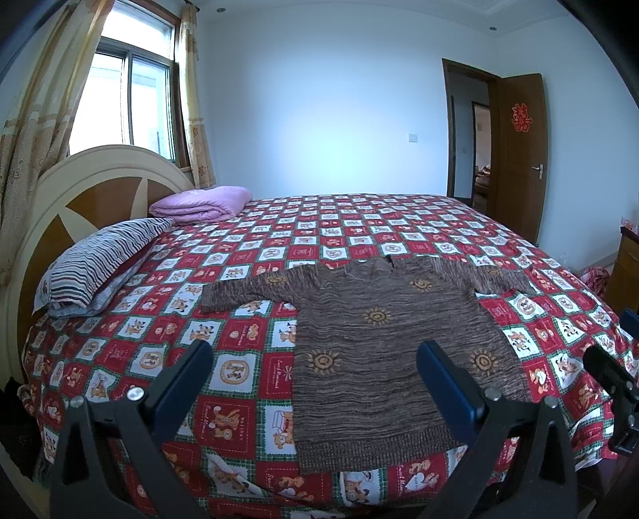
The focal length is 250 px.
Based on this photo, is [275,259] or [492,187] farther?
[492,187]

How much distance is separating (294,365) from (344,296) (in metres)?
0.212

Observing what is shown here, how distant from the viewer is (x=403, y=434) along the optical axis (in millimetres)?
255

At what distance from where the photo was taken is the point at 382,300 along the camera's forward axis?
19.97 inches

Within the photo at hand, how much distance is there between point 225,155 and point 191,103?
76.8cm

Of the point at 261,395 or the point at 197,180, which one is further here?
the point at 197,180

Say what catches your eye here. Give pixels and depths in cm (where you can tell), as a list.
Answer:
- small brown knitted sweater (383, 343): 39.6 cm
- open wooden door (519, 156)
- folded pink blanket (200, 204): 114.1 cm
- striped pillow (96, 264)
- headboard (80, 192)

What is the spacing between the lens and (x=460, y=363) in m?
0.324

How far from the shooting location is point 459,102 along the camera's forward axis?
2922mm

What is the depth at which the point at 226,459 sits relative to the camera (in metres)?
0.238

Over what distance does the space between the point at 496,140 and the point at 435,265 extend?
9.434 feet

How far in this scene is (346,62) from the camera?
67.64 inches

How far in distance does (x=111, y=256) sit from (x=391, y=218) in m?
1.088

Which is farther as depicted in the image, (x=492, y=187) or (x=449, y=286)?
(x=492, y=187)

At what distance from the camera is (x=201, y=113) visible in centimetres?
151.1

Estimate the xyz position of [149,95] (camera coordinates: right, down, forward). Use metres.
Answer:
(-1.214, -1.320, 1.154)

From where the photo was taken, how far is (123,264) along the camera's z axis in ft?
1.991

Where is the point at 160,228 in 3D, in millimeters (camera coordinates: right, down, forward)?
(-599, -171, 823)
